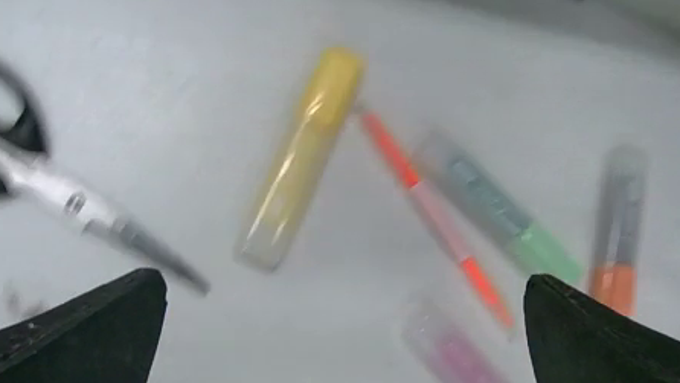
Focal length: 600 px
Scanning this photo from top to bottom, which of the yellow pen located at 319,115 or the orange marker located at 427,202 do you reach last? -> The orange marker
Which way, left or right, should the green marker located at 449,167 be pushed, as seen from the camera, to bring it to the middle of the picture? -> Left
Which is nearer to bumping into the bottom border of the picture: the green marker located at 449,167 or the pink-purple marker located at 435,339? -> The pink-purple marker
Which half of the photo could be discarded by mistake without losing the green marker located at 449,167, left or right? -> Left
With x set to the orange marker located at 427,202's center column, would img[:, x:] contain the yellow pen located at 319,115's center? -> No
Moving your eyes upward from the bottom of the picture, which do you hit first: the pink-purple marker located at 435,339 or the green marker located at 449,167? -> The pink-purple marker
